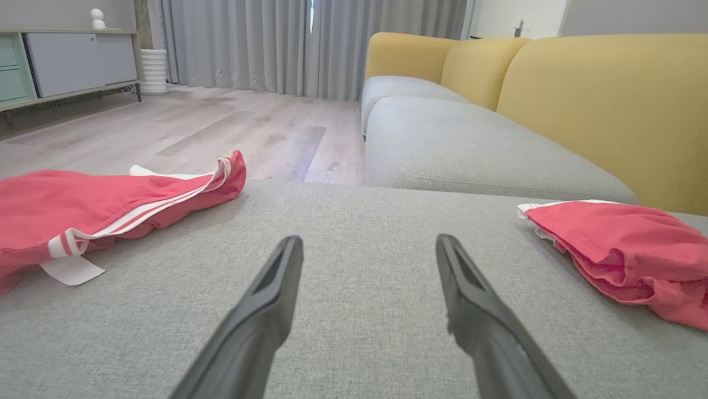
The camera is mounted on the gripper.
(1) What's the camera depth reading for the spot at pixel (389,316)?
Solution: The camera is 9.4 in from the spot at pixel (389,316).
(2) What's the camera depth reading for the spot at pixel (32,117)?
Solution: The camera is 80.5 in from the spot at pixel (32,117).
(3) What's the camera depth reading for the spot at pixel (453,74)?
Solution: The camera is 95.0 in from the spot at pixel (453,74).
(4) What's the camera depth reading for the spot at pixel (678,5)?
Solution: The camera is 41.1 in from the spot at pixel (678,5).
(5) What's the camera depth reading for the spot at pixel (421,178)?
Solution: The camera is 26.6 in from the spot at pixel (421,178).
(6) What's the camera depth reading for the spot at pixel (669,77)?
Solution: The camera is 28.2 in from the spot at pixel (669,77).
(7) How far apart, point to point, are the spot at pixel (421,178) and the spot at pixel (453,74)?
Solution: Straight line: 79.0 in.
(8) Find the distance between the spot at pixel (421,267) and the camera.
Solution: Somewhere near 11.5 in.
